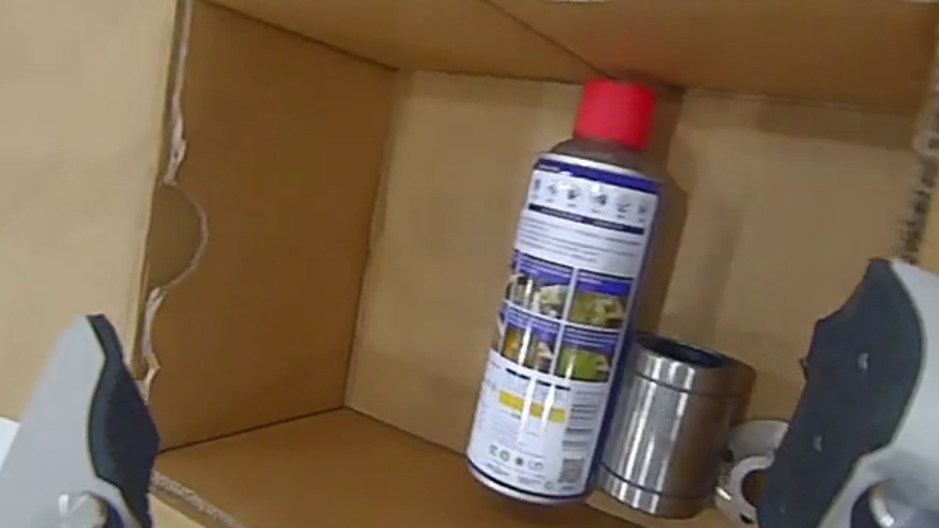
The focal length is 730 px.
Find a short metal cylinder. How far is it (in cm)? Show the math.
Position in the image: (679, 399)
Endpoints: (612, 411), (723, 447)
Span in pixels = sqrt((723 - 612)^2 + (447 - 411)^2) = 117 px
True span: about 5.1 cm
Distance from the camera = focal length * true span / span in pixels = 730 * 5.1 / 117 = 31.8 cm
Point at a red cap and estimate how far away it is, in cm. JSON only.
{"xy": [618, 114], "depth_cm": 32.4}
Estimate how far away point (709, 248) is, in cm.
34.8
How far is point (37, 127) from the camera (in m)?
0.328
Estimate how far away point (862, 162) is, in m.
0.312
